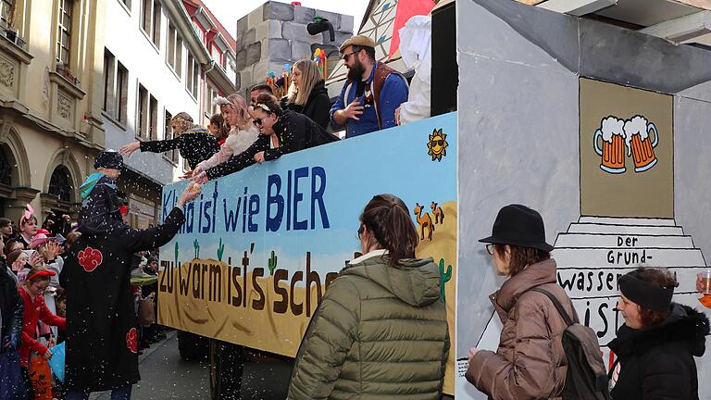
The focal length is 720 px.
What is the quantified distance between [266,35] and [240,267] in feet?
24.9

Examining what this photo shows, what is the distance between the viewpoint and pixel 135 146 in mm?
6684

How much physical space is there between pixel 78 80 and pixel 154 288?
8125 mm

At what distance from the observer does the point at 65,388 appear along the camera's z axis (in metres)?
4.73

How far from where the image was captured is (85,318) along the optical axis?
478 centimetres

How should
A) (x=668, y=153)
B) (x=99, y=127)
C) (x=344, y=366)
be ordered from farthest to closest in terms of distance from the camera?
(x=99, y=127) > (x=668, y=153) > (x=344, y=366)

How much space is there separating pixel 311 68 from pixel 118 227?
211 centimetres

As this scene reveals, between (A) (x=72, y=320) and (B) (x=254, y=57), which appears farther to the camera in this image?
(B) (x=254, y=57)

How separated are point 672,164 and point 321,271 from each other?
6.63ft

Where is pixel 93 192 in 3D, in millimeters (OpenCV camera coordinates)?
(-1820, -55, 5020)

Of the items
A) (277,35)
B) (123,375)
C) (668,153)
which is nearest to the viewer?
(668,153)

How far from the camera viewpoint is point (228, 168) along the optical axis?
547cm

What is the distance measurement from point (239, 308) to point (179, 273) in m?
1.49

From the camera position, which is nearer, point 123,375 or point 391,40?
point 123,375

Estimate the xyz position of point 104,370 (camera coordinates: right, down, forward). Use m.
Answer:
(-1.63, 1.11, 4.70)

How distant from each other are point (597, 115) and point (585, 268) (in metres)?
0.79

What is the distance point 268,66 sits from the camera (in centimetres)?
1185

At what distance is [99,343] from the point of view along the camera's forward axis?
472cm

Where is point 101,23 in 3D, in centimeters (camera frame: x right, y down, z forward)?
(-689, -478, 1961)

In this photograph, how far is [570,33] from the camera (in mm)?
3672

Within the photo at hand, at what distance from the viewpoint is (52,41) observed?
1620cm

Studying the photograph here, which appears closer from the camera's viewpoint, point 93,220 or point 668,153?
point 668,153

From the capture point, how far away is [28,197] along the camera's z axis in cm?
1430
